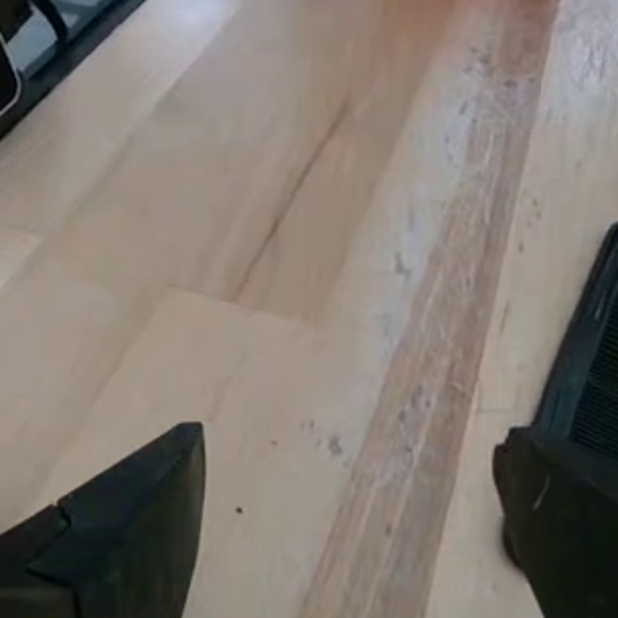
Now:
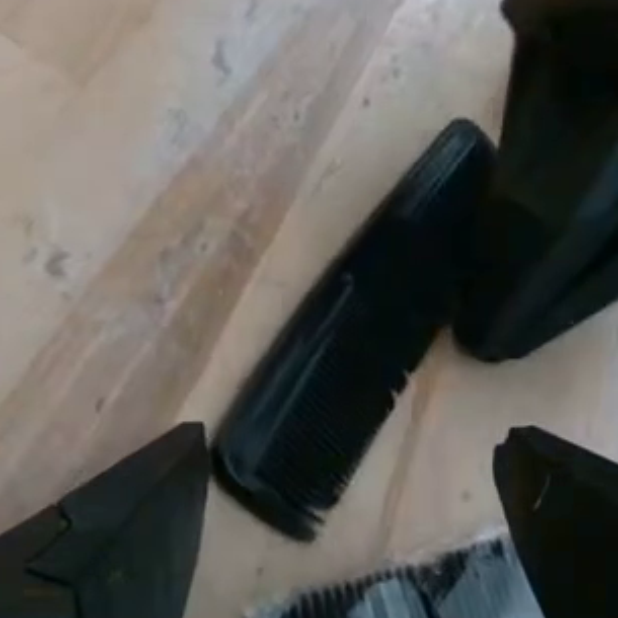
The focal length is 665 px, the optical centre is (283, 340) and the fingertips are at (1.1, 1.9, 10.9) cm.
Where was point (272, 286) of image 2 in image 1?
[489, 414]
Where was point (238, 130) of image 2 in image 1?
[427, 309]
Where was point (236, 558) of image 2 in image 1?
out of view
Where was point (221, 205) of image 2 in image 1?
[431, 368]
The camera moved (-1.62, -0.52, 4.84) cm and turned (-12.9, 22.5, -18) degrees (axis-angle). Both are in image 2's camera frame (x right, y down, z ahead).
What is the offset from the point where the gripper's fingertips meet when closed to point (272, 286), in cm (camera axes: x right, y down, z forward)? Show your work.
Match in image 1: (489, 414)
Lens distortion: small
Without the rotation = (489, 414) rotated by (12.9, -22.5, 18) degrees = (216, 282)
Shift in x = 216 - 272 = -56 px
Pixels from centre = 216 - 283 = -67 px
Depth = (focal length · move right - pixels from centre · move ahead) / shift = (665 · (-1.62) - (-67) · 4.84) / (-56) = (-1077.3 - (-324.28)) / (-56) = -753.02 / (-56) = 13.4 cm
Right of the camera = (x - centre x) · depth / focal length = (272 - 283) · 13.4 / 665 = -0.2 cm
Down from the camera = (y - centre y) · depth / focal length = (286 - 340) · 13.4 / 665 = -1.1 cm
Offset = (right, down, depth) - fingertips = (-0.2, -1.1, 13.4) - (1.1, 1.9, 10.9) = (-1.3, -3.0, 2.5) cm
Would the fingertips close on that exact spot? no
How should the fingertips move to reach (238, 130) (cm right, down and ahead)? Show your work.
Match in image 1: (427, 309)
Lens distortion: small
Without the rotation = (427, 309) rotated by (12.9, -22.5, 18) degrees = (193, 162)
Shift in x = 193 - 238 = -45 px
Pixels from centre = 193 - 283 = -90 px
Depth = (focal length · move right - pixels from centre · move ahead) / shift = (665 · (-1.62) - (-90) · 4.84) / (-45) = (-1077.3 - (-435.6)) / (-45) = -641.7 / (-45) = 14.3 cm
Right of the camera = (x - centre x) · depth / focal length = (238 - 283) · 14.3 / 665 = -1.0 cm
Down from the camera = (y - centre y) · depth / focal length = (130 - 340) · 14.3 / 665 = -4.5 cm
Offset = (right, down, depth) - fingertips = (-1.0, -4.5, 14.3) - (1.1, 1.9, 10.9) = (-2.1, -6.4, 3.4) cm
Would the fingertips close on that exact spot? no
